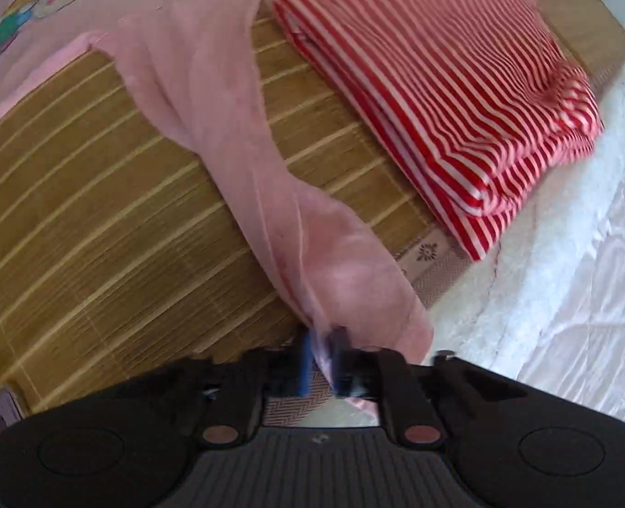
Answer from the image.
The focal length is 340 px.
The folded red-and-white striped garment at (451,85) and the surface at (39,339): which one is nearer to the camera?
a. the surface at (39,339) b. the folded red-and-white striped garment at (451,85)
a
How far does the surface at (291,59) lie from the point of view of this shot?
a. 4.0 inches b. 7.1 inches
b
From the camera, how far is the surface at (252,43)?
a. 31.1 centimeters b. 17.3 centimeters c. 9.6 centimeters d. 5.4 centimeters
b
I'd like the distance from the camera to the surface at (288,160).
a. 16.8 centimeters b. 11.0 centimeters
a
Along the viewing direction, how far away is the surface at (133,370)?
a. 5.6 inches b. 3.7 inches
a
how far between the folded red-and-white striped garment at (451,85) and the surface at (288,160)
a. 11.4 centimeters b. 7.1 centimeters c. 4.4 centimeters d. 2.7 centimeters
a
